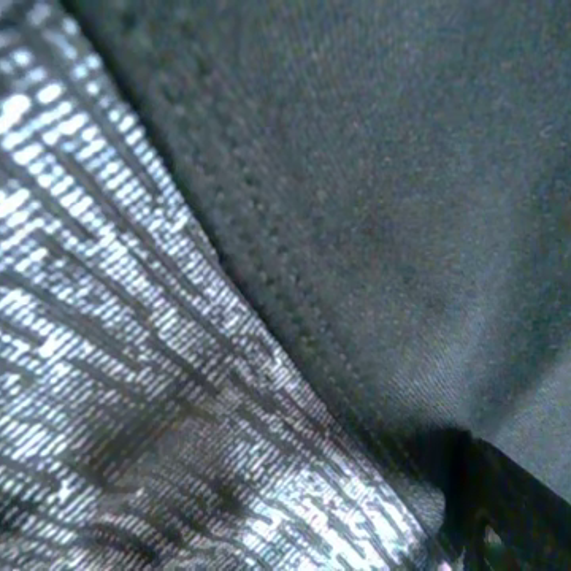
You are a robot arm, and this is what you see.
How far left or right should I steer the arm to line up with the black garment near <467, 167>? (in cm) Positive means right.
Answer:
2.9
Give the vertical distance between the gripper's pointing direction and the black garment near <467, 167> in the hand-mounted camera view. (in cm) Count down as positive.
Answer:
-5.7
